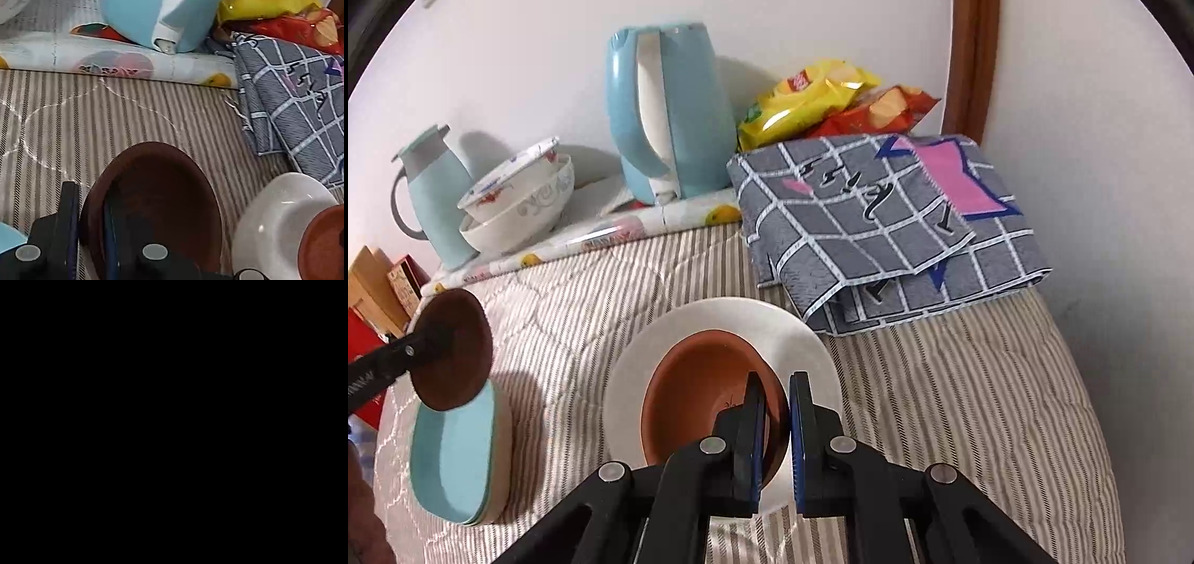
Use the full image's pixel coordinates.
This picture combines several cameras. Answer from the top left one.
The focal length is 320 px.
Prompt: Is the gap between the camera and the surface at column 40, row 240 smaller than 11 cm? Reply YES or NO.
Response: YES.

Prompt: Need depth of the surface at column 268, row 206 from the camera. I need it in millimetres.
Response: 245 mm.

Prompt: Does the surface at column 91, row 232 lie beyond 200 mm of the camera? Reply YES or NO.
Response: NO.

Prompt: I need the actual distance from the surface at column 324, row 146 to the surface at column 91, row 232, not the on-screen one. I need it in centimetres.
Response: 27.1 cm.

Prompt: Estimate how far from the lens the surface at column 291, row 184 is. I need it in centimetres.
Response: 25.5 cm.

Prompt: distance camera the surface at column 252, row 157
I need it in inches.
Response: 13.2 in.

